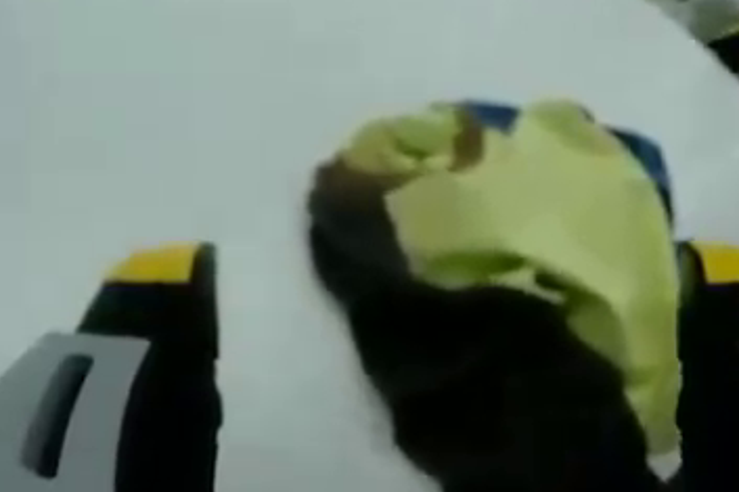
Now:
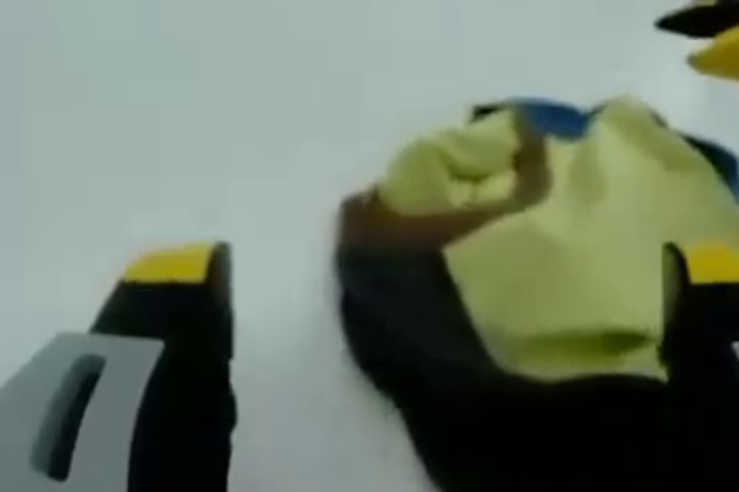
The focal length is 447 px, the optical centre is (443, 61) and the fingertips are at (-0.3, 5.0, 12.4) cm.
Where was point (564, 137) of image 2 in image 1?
[500, 128]
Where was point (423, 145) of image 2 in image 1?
[377, 126]
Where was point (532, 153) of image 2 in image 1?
[471, 140]
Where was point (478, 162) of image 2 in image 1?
[423, 142]
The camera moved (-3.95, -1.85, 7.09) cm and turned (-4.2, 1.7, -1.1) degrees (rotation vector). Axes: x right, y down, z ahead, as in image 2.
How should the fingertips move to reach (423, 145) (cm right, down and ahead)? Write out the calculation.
Same point in image 1: (377, 126)
Lens distortion: small
Without the rotation = (377, 126) rotated by (4.2, -1.7, 1.1) degrees = (363, 92)
Parallax in x = 363 - 423 = -60 px
Pixels from centre = 363 - 443 = -80 px
Depth = (focal length * move right - pixels from centre * move ahead) / parallax = (447 * (-3.95) - (-80) * 7.09) / (-60) = (-1765.65 - (-567.2)) / (-60) = -1198.45 / (-60) = 20.0 cm
Right of the camera = (x - centre x) * depth / focal length = (423 - 443) * 20.0 / 447 = -0.9 cm
Down from the camera = (y - centre y) * depth / focal length = (145 - 61) * 20.0 / 447 = 3.8 cm
Offset = (right, down, depth) - fingertips = (-0.9, 3.8, 20.0) - (-0.3, 5.0, 12.4) = (-0.6, -1.2, 7.6) cm
Between the fingers? no
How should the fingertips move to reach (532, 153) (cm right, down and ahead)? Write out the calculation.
Same point in image 1: (471, 140)
Lens distortion: small
Without the rotation = (471, 140) rotated by (4.2, -1.7, 1.1) degrees = (456, 107)
Parallax in x = 456 - 532 = -76 px
Pixels from centre = 456 - 443 = 13 px
Depth = (focal length * move right - pixels from centre * move ahead) / parallax = (447 * (-3.95) - 13 * 7.09) / (-76) = (-1765.65 - 92.17) / (-76) = -1857.82 / (-76) = 24.4 cm
Right of the camera ~ 5.0 cm
Down from the camera ~ 5.2 cm
Offset = (right, down, depth) - fingertips = (5.0, 5.2, 24.4) - (-0.3, 5.0, 12.4) = (5.3, 0.2, 12.0) cm
Between the fingers? no
